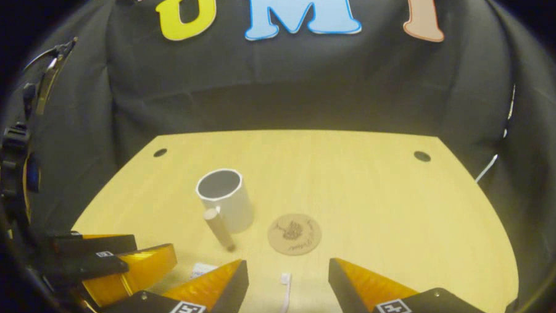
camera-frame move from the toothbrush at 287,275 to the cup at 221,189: 0.109 metres left, 0.122 metres up and 0.075 metres forward
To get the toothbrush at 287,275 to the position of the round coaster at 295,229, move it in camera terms 0.011 metres right, 0.055 metres up and 0.059 metres forward.
